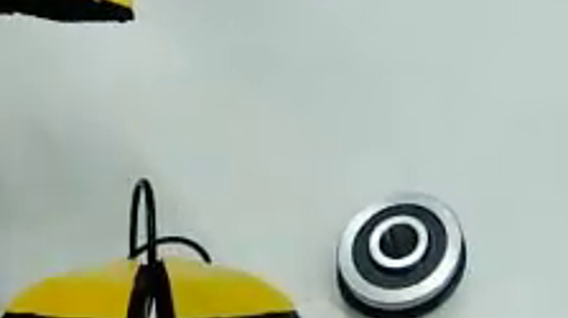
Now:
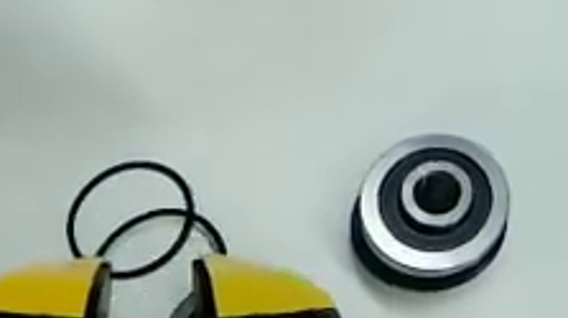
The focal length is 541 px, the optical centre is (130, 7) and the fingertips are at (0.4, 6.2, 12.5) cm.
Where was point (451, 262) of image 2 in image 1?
[413, 295]
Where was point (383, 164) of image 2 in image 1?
[356, 220]
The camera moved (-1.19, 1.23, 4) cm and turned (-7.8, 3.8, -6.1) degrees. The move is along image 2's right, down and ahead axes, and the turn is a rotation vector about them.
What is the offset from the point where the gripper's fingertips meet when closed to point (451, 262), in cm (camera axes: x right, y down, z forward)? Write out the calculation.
Same point in image 1: (413, 295)
Lens distortion: too large to triangulate
Depth ≈ 10.3 cm
Right of the camera ≈ 7.7 cm
Down from the camera ≈ 6.2 cm
Offset = (right, down, depth) - fingertips = (7.7, 6.2, 10.3) - (0.4, 6.2, 12.5) = (7.3, 0.0, -2.2) cm
Would closing now pinch that exact spot? no
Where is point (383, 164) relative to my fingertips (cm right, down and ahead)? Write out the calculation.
Same point in image 1: (356, 220)
Lens distortion: large, but it mostly cancels out here
Corrected for the turn = (356, 220) rotated by (7.8, -3.8, 6.1) degrees = (288, 154)
Shift in x = 288 - 383 = -95 px
Pixels from centre = 288 - 130 = 158 px
Depth = (focal length × move right - pixels from centre × move ahead) / shift = (541 × (-1.19) - 158 × 4) / (-95) = (-643.79 - 632) / (-95) = -1275.79 / (-95) = 13.4 cm
Right of the camera ≈ 6.9 cm
Down from the camera ≈ 4.4 cm
Offset = (right, down, depth) - fingertips = (6.9, 4.4, 13.4) - (0.4, 6.2, 12.5) = (6.5, -1.8, 0.9) cm
Would closing now pinch that exact spot? no
